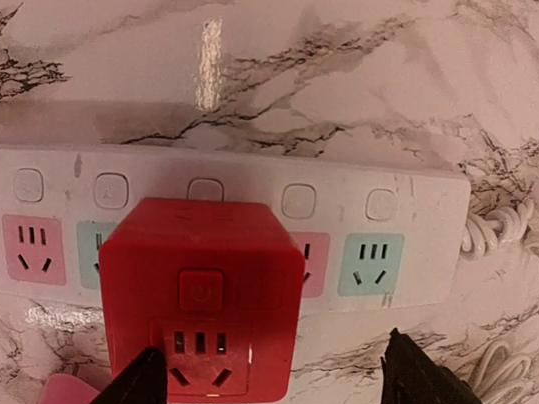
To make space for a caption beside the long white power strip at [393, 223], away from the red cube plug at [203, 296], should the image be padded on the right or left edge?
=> right
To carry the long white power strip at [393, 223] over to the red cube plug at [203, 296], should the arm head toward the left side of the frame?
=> yes
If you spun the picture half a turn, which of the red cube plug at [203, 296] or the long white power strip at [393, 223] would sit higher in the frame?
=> the red cube plug
